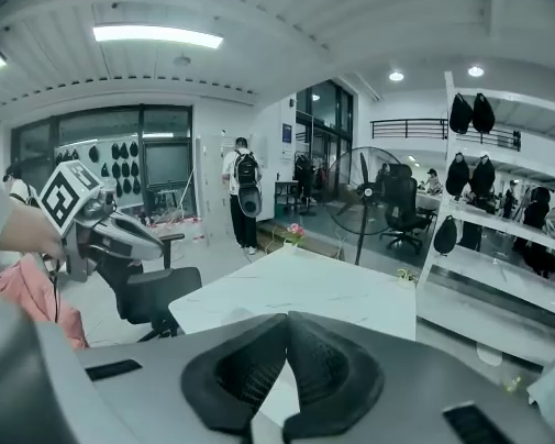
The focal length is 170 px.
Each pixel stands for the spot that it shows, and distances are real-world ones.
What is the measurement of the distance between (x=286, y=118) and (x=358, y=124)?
3.15 meters

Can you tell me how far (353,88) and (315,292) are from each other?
6.38 meters

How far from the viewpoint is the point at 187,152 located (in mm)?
2700

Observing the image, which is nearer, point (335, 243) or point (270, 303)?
point (270, 303)

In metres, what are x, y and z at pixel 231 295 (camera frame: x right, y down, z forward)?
(-0.164, 0.255, 0.546)

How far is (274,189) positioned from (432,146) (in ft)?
16.64

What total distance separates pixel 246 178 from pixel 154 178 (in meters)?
1.74

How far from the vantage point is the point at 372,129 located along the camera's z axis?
17.347ft

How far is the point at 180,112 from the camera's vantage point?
2.44 metres

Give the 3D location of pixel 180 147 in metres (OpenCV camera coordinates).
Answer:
(-1.705, -1.308, 2.613)

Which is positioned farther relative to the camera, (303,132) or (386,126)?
(386,126)

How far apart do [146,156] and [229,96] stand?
170.7cm

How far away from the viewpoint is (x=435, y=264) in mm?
879

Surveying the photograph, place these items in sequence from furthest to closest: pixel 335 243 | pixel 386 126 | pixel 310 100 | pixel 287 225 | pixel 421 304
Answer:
pixel 386 126 → pixel 310 100 → pixel 287 225 → pixel 335 243 → pixel 421 304

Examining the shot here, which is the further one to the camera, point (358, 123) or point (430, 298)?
point (358, 123)

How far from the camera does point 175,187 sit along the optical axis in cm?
270.2

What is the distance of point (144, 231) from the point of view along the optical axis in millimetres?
245

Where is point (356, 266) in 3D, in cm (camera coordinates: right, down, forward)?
(37.4, 21.0, 72.0)

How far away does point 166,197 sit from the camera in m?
2.63

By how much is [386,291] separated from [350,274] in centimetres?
17.2

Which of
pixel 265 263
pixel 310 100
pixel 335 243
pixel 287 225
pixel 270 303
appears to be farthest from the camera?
pixel 310 100

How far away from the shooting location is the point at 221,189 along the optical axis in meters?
2.66

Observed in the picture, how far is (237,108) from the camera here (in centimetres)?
274.1
